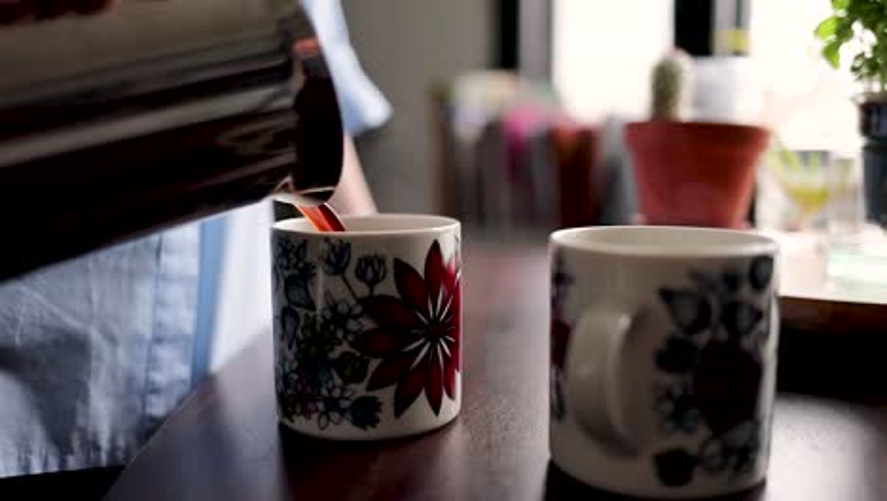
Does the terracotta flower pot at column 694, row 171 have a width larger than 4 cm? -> Yes.
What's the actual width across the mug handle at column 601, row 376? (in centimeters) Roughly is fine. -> About 2 cm.
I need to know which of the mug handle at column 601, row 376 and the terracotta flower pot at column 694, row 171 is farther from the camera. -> The terracotta flower pot.
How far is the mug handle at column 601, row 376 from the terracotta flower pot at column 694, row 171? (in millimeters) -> About 644 mm.
